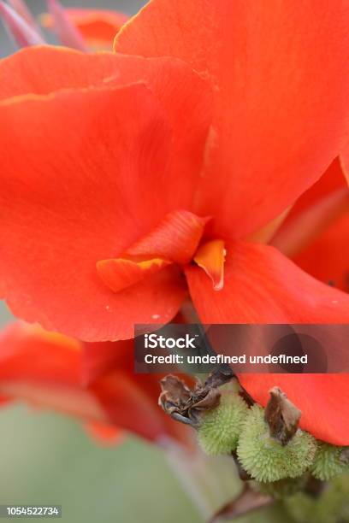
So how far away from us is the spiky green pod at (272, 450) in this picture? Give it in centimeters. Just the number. 32.0
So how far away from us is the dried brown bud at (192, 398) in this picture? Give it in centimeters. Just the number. 33.1
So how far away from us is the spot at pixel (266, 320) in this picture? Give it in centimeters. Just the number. 34.6
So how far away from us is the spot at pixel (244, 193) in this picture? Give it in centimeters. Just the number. 36.5
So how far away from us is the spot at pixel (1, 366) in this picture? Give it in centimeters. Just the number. 45.3
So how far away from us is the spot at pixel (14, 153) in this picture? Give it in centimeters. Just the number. 32.1
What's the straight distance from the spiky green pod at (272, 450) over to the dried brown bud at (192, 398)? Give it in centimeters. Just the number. 2.8
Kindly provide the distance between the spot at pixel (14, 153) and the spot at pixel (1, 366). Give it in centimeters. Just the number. 15.1
